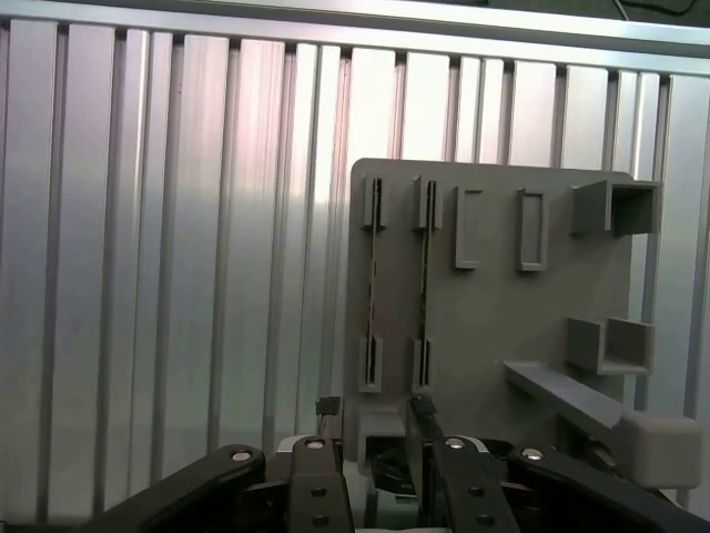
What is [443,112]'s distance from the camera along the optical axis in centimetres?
31.8

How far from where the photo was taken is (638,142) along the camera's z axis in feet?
1.063

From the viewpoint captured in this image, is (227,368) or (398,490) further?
(227,368)

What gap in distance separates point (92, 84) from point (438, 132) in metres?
0.250

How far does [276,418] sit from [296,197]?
0.161 m

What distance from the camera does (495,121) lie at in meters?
0.320

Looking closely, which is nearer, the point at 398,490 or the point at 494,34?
the point at 398,490

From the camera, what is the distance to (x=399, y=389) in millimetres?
307

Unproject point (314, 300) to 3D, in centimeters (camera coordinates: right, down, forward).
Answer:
(-2.8, 2.0, 31.7)

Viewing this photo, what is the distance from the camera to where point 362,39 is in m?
0.313

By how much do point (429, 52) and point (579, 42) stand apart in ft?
0.373

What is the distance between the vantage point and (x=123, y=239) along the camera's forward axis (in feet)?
1.016

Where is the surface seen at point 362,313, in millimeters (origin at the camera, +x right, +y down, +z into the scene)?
(6, 29, 305)

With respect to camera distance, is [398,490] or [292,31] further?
[292,31]

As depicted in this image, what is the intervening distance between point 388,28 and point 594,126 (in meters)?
0.168

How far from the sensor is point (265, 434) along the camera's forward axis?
0.317 metres

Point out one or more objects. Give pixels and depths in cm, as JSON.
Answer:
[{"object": "tray", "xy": [499, 299], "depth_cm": 31.2}, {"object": "gpu sticks", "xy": [371, 267], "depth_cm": 30.3}]

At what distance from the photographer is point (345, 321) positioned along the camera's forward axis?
310 millimetres
